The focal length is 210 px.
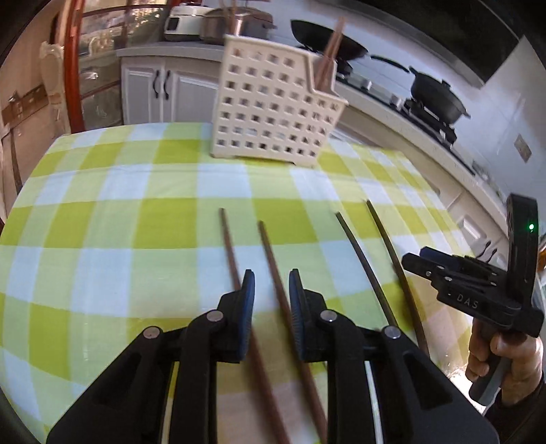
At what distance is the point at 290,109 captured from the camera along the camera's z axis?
0.208 meters

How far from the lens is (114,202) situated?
0.168 meters

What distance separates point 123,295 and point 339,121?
1.935 ft

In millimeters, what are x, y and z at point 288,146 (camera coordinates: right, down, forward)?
(20, -98, 248)

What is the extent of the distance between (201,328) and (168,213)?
0.453 ft

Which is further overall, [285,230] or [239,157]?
[239,157]

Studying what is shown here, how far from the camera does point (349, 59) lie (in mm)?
547

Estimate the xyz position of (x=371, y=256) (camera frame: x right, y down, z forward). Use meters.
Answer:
(0.108, 0.034, 0.211)

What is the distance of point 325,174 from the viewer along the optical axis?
28.6cm

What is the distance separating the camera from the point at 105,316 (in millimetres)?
107

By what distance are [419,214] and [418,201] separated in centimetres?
4.7

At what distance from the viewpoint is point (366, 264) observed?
7.85 inches

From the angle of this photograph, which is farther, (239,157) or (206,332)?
(239,157)

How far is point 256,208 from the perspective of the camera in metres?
0.211

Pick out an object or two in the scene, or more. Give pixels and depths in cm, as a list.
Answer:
- chopstick [276,287]: 16.2 cm

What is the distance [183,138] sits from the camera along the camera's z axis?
258mm

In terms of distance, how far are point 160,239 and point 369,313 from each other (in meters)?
0.196

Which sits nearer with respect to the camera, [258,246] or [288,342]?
[288,342]
